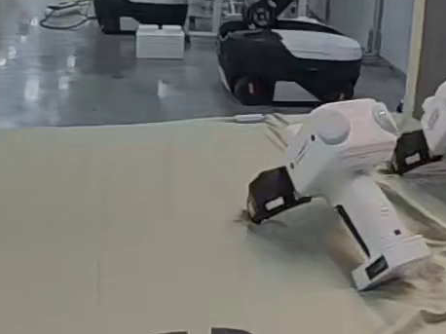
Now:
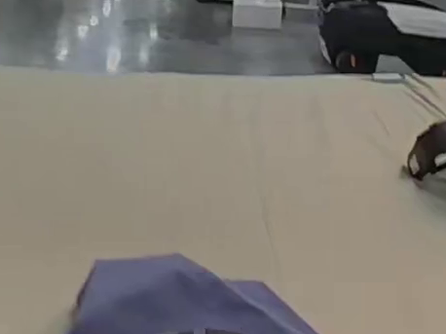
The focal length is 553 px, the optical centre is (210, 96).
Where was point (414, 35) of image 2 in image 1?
[310, 59]
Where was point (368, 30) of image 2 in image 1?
[264, 58]
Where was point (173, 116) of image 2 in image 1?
[36, 172]
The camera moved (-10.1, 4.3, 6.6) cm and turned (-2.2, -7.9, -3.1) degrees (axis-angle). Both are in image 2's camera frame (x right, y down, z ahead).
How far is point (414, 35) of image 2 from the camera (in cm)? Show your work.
In image 1: (310, 59)
Lens distortion: too large to triangulate
Depth ≈ 239.7 cm
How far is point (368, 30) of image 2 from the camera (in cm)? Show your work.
In image 1: (264, 58)
Lens distortion: too large to triangulate
Depth ≈ 243.2 cm
